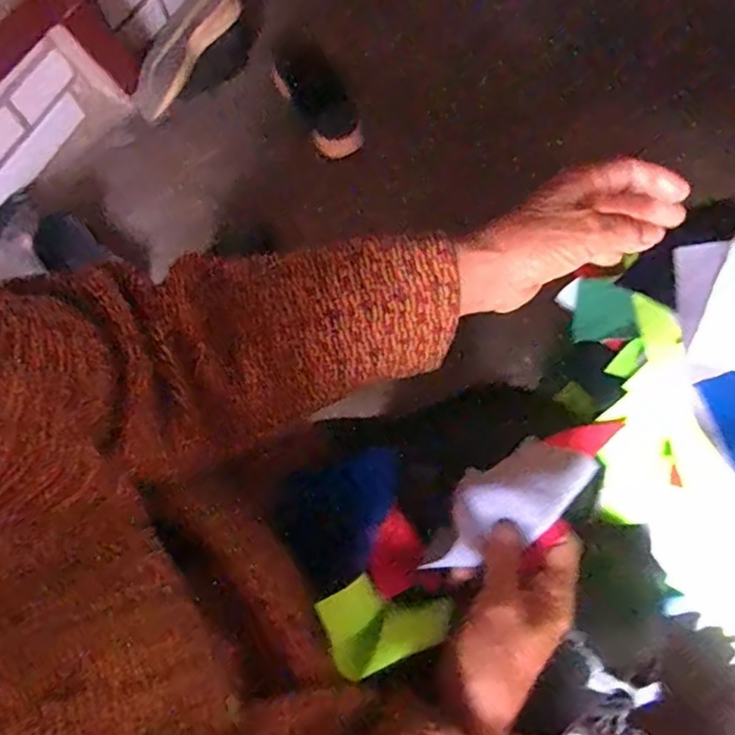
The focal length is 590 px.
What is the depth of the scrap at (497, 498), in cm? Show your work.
Opposite edges: (420, 566), (598, 471)
Physical size ≈ 13.3 cm
Size in pixels = √((598 − 420)² + (566 − 471)²) = 202 px
Distance from the camera = focal length × physical size / size in pixels = 590 × 13.3 / 202 = 38.8 cm
